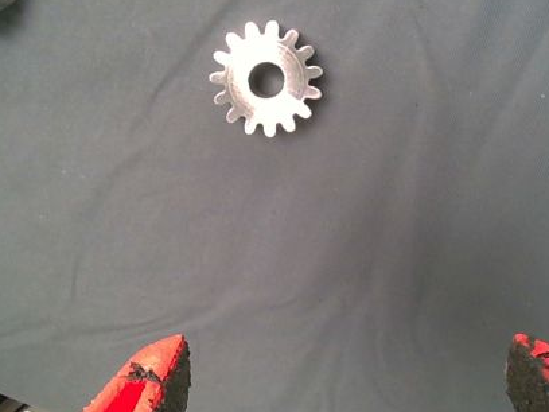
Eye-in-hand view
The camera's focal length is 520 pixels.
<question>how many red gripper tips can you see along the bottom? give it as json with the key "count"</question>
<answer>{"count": 2}</answer>
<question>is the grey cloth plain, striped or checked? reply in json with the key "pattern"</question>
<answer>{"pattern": "plain"}</answer>
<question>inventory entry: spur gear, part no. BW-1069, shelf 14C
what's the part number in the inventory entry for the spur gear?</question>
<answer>the part number is BW-1069.</answer>
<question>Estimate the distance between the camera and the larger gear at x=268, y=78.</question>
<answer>~252 millimetres</answer>
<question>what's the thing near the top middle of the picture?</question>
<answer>a silver metal gear</answer>
